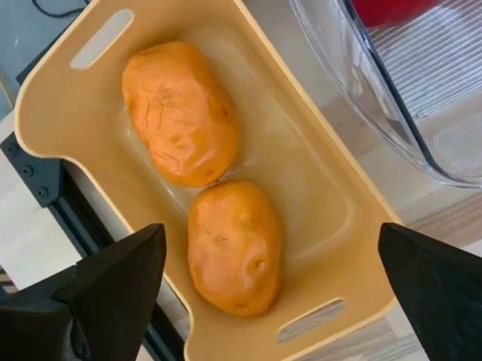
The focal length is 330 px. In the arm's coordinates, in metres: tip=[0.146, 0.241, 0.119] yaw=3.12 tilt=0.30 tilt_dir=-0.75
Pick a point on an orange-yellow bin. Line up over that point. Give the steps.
Orange-yellow bin: at (340, 191)
Going straight down, the gripper lands at: (299, 185)
Error right in the image ≈ 0.029 m
Error up in the image ≈ -0.003 m
Image right, in the arm's axes = (cos(yaw), sin(yaw)) = (cos(3.12), sin(3.12)) = (-1.000, 0.022)
Image up, in the arm's axes = (-sin(yaw), cos(yaw)) = (-0.022, -1.000)
Move = error right × image right + error up × image up = 0.029 × (-1.000, 0.022) + (-0.003) × (-0.022, -1.000) = (-0.029, 0.004) m
New position = tip + move = (0.146, 0.241) + (-0.029, 0.004) = (0.117, 0.245) m
Length of the move = √((-0.029)² + 0.004²) = 0.029 m
Lined up before the move (within 0.02 m)? 0.029 ≥ 0.02, so no
